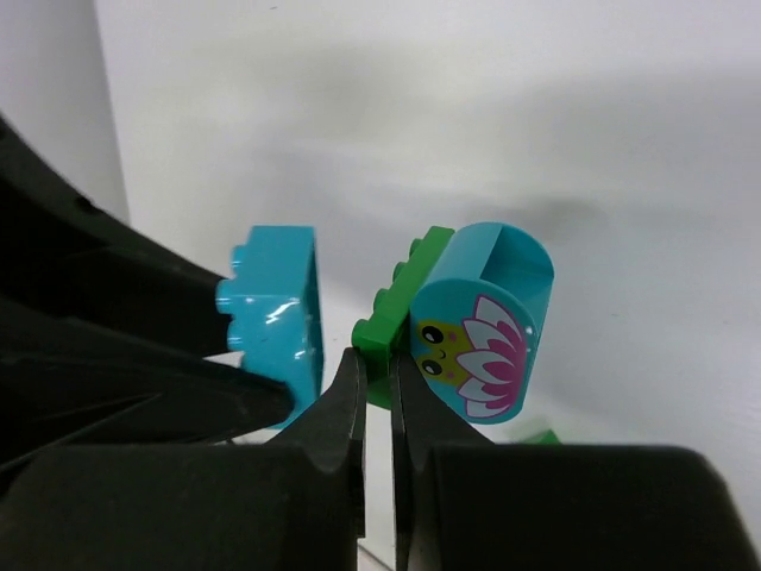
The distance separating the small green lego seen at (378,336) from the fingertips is 1.9 cm.
